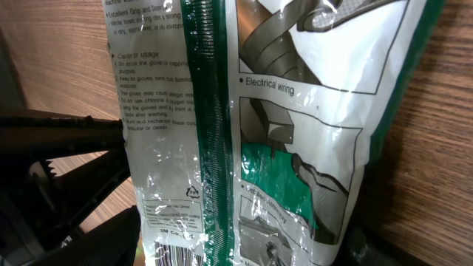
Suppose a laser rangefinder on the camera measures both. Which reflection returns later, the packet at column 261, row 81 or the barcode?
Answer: the barcode
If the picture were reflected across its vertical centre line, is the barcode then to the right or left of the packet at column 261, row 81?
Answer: right
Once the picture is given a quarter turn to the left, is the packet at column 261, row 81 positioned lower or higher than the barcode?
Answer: higher
